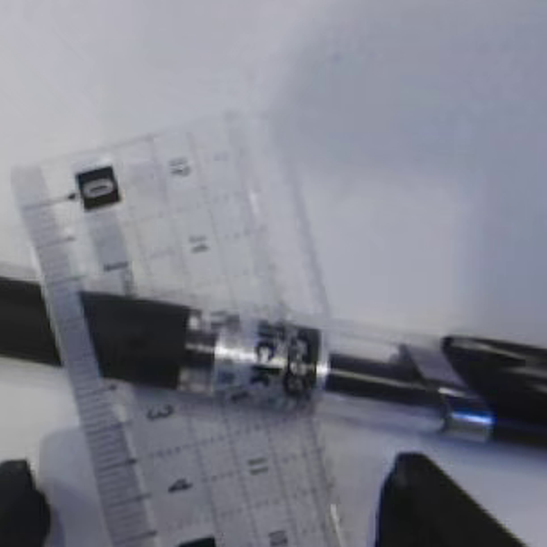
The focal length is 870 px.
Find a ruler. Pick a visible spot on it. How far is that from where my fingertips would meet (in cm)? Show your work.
Where the fingertips would meet: at (206, 482), depth ≈ 12.1 cm
Ruler: at (220, 512), depth ≈ 12.5 cm
Forward = object depth − fingertip depth = 12.5 − 12.1 = 0.4 cm
Right of the fingertips ≈ 0.2 cm
Down from the fingertips ≈ 0.5 cm
Distance = √(forward² + right² + down²) = √(0.4² + 0.2² + 0.5²) = 0.7 cm
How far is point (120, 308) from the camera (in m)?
0.118
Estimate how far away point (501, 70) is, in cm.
12.5
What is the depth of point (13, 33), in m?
0.123
